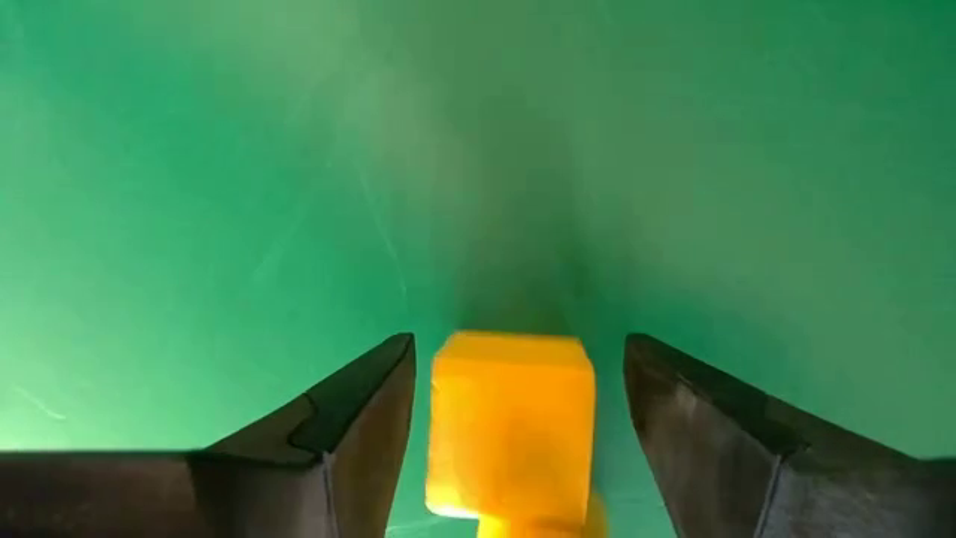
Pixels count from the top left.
Query: What's the distance from the claw tips to the yellow block at pixel (510, 423)? Round it.
Result: Approx. 1 inch.
